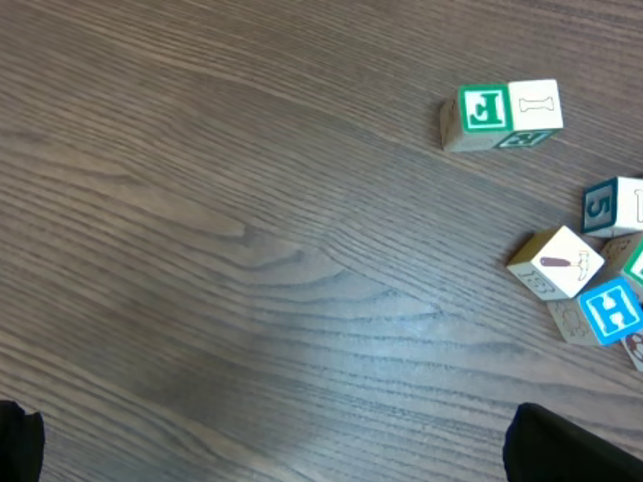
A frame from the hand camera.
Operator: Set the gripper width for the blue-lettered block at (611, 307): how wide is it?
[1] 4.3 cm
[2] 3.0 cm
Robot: [2]
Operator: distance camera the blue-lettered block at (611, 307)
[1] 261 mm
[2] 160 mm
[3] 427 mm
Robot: [1]
